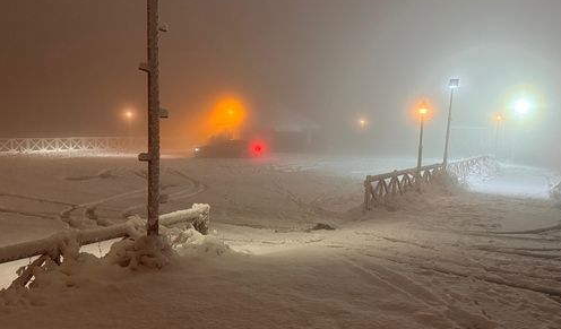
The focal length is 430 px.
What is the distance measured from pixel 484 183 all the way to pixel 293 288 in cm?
2086

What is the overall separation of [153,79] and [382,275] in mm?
4066

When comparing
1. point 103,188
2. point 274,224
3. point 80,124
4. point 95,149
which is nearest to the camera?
point 274,224

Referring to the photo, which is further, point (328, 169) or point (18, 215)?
point (328, 169)

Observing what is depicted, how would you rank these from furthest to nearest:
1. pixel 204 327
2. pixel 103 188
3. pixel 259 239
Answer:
pixel 103 188
pixel 259 239
pixel 204 327

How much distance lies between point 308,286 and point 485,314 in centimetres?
208

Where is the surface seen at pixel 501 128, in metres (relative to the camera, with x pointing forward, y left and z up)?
(64.27, -33.77, 5.52)

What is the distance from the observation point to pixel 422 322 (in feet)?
14.4

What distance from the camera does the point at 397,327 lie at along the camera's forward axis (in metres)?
4.18

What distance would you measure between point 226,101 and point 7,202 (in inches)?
1925

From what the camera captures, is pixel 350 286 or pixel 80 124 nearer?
pixel 350 286

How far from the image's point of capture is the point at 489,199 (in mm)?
16621

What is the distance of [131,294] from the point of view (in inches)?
183

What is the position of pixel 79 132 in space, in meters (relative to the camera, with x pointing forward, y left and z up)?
(67.67, 30.30, 4.77)

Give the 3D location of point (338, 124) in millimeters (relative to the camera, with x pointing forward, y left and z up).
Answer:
(79406, -10799, 7277)

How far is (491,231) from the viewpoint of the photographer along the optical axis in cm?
1076

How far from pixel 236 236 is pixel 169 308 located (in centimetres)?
715

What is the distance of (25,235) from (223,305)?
903 cm

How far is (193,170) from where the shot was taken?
1044 inches

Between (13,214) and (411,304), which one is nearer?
(411,304)

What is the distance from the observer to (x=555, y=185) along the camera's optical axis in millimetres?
20979

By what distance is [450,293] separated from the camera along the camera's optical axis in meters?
5.53

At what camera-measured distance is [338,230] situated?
472 inches
